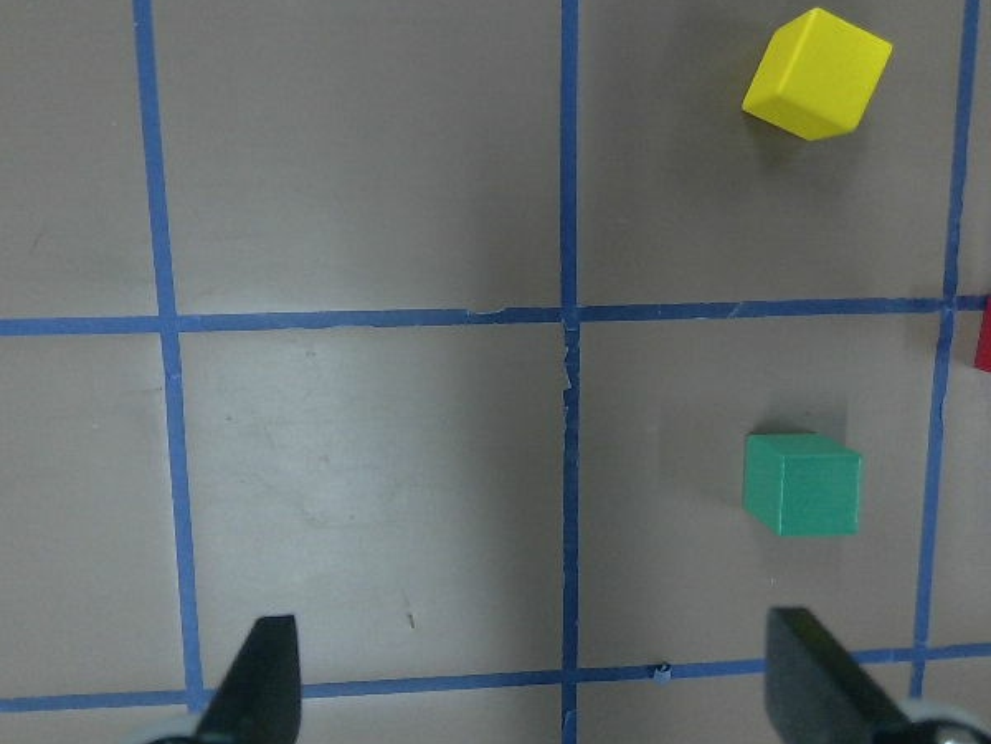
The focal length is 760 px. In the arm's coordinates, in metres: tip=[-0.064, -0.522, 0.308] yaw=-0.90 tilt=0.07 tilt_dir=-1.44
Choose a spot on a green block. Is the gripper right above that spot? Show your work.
Green block: pixel (801, 478)
Where the gripper would land: (454, 373)
Gap right in the picture ≈ 0.198 m
Gap up in the picture ≈ -0.058 m
Picture right, in the arm's axes = (cos(yaw), sin(yaw)) = (cos(-0.90), sin(-0.90)) = (0.622, -0.783)
Picture up, in the arm's axes = (-sin(yaw), cos(yaw)) = (0.783, 0.622)
Move = gap right × picture right + gap up × picture up = 0.198 × (0.622, -0.783) + (-0.058) × (0.783, 0.622) = (0.078, -0.191) m
New position = tip + move = (-0.064, -0.522) + (0.078, -0.191) = (0.014, -0.713) m
Length of the move = √(0.078² + (-0.191)²) = 0.206 m
Lined up (within 0.02 m)? 0.206 ≥ 0.02, so no
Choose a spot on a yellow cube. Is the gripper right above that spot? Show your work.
Yellow cube: pixel (820, 70)
Where the gripper would land: (454, 373)
Gap right in the picture ≈ 0.195 m
Gap up in the picture ≈ 0.169 m
Picture right, in the arm's axes = (cos(yaw), sin(yaw)) = (cos(-0.90), sin(-0.90)) = (0.622, -0.783)
Picture up, in the arm's axes = (-sin(yaw), cos(yaw)) = (0.783, 0.622)
Move = gap right × picture right + gap up × picture up = 0.195 × (0.622, -0.783) + 0.169 × (0.783, 0.622) = (0.254, -0.048) m
New position = tip + move = (-0.064, -0.522) + (0.254, -0.048) = (0.190, -0.570) m
Length of the move = √(0.254² + (-0.048)²) = 0.258 m
Lined up (within 0.02 m)? 0.258 ≥ 0.02, so no
